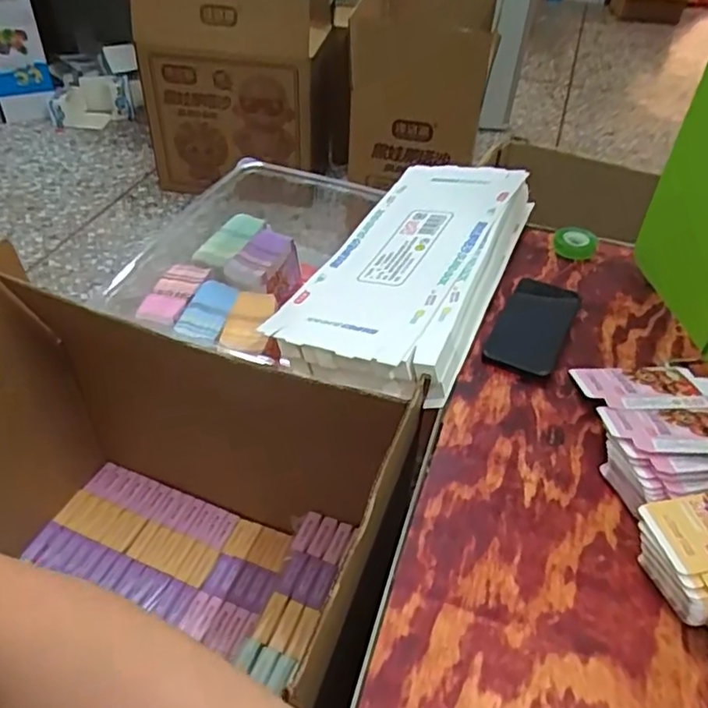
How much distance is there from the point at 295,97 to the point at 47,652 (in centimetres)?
176.3

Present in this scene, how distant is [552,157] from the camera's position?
4.064 ft

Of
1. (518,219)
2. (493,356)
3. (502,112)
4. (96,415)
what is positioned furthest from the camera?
(502,112)

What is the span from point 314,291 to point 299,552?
0.376m

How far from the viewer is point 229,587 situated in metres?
0.954

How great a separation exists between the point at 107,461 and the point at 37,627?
854 mm

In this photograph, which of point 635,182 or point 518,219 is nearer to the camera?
point 518,219

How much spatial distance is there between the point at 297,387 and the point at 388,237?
0.275m

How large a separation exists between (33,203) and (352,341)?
1.818 meters

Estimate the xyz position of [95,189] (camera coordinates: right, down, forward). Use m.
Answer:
(-0.879, -0.561, 2.115)

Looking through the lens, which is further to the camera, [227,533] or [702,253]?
[227,533]

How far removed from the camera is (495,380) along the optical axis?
67.4 centimetres

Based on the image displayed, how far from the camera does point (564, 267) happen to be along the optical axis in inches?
32.78

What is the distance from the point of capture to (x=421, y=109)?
1.590 meters

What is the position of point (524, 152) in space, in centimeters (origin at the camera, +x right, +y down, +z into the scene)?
(33.6, -39.8, 122.8)

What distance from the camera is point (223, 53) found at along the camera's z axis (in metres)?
1.731

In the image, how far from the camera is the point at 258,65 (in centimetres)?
172.9

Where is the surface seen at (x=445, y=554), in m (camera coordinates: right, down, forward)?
(0.077, 0.169, 0.524)

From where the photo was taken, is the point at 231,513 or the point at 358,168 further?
the point at 358,168

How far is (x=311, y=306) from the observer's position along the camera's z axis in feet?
2.444

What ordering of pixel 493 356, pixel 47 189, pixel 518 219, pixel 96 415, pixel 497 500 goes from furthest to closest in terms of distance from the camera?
pixel 47 189 > pixel 96 415 > pixel 518 219 > pixel 493 356 > pixel 497 500

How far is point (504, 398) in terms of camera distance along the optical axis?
25.87 inches

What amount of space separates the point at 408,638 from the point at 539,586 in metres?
0.118
